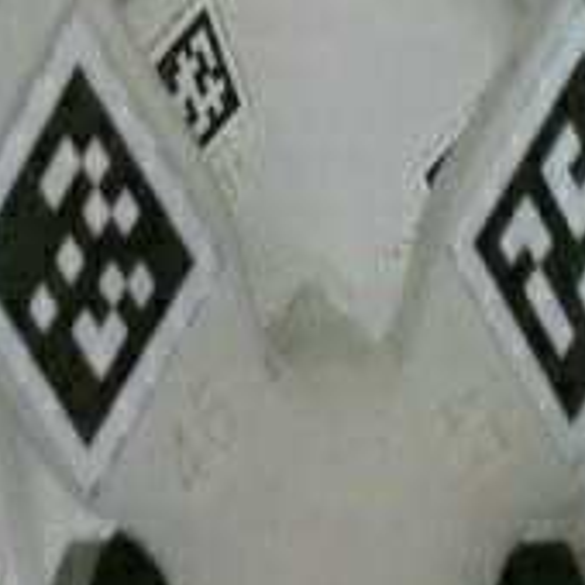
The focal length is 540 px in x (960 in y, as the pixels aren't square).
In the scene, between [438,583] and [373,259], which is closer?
[438,583]

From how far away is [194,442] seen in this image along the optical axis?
0.228 feet

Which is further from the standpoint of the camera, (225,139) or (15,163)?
(225,139)

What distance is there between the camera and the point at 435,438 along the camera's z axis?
6.7cm

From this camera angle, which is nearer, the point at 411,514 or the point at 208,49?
the point at 411,514

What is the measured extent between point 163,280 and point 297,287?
4.22 inches

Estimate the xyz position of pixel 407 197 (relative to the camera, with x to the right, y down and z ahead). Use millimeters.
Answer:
(37, -17, 176)

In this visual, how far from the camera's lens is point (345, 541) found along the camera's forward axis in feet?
0.23

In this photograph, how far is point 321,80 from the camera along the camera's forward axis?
0.567ft

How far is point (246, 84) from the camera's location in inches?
6.78

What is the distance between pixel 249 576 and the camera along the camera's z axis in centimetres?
7.0

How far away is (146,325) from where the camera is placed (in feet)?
0.23

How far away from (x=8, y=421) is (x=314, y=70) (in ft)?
0.37

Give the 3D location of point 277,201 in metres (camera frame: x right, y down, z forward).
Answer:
(-0.005, -0.017, 0.176)

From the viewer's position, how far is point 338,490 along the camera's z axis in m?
0.07

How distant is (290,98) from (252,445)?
0.11 meters

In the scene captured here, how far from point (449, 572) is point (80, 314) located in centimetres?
5.0

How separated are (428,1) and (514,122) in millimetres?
115

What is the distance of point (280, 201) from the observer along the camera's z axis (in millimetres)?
176

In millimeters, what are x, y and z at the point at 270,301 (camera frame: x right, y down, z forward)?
(-7, 2, 174)
